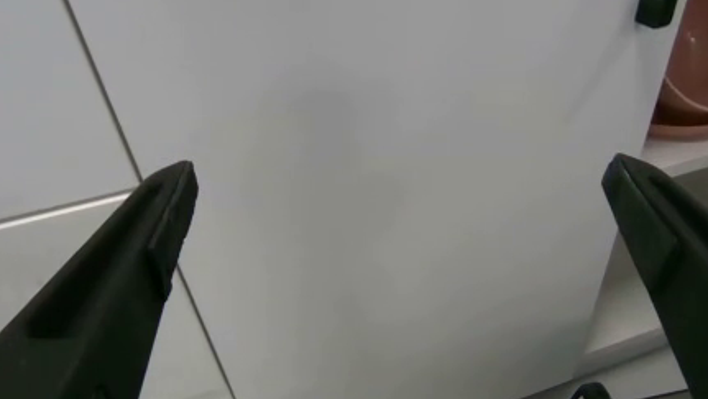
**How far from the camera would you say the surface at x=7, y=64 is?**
26.1 cm

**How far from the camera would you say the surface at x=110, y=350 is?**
8.6 cm

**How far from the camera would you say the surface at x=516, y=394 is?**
62.8 cm

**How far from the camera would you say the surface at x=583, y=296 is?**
54.7 cm

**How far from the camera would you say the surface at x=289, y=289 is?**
40.3 cm

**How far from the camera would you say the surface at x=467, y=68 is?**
34.1 cm

